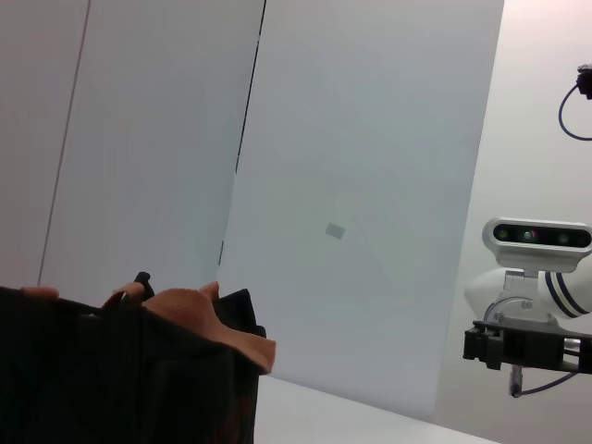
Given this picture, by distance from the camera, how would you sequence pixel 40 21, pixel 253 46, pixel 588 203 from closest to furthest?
pixel 40 21, pixel 253 46, pixel 588 203

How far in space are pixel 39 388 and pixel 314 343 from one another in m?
0.692

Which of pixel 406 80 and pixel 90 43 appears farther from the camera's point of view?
pixel 406 80

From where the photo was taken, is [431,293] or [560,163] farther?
[560,163]

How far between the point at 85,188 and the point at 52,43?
17.2 cm

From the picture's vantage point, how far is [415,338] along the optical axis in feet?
2.977

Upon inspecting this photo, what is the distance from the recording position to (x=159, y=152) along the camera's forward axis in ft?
2.682

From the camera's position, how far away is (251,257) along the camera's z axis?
39.85 inches

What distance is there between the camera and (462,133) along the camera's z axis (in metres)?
0.910

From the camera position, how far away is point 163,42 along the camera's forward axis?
78.5 cm

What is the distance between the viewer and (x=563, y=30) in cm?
190.4

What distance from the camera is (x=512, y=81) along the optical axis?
1.953 meters

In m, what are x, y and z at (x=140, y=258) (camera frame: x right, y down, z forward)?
(-0.215, 0.048, 0.811)

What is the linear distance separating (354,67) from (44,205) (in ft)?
1.894

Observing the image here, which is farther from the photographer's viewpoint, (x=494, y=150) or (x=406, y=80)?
(x=494, y=150)

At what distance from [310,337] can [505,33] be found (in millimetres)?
1499

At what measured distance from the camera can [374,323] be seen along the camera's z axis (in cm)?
93.0

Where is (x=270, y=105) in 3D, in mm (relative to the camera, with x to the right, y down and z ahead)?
(-35, -217, 1029)

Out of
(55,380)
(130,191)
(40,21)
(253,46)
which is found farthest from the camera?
(253,46)

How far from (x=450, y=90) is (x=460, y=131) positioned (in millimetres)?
71

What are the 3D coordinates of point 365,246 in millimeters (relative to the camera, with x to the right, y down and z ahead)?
(127, 36, 944)

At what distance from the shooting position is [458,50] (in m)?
0.925

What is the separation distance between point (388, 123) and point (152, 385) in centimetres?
72.8
